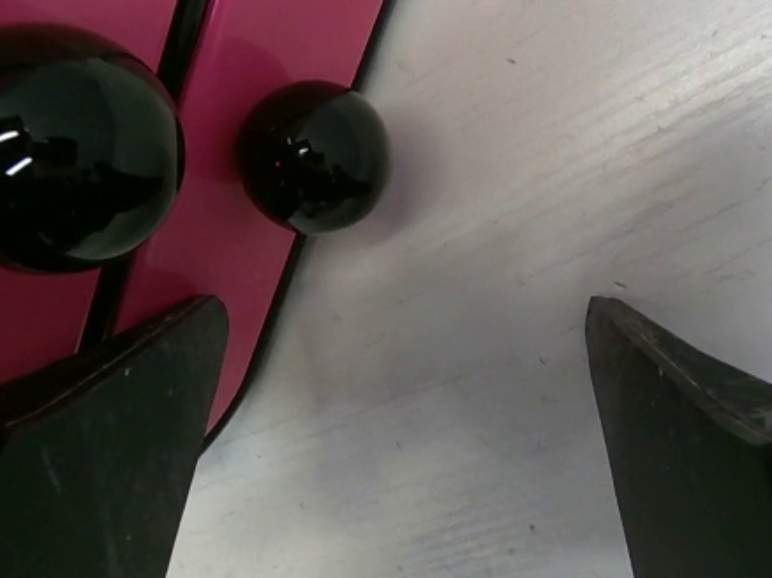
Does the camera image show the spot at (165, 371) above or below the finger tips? Below.
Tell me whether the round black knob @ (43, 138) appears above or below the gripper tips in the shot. Above.
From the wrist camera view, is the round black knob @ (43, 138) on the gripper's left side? Yes.
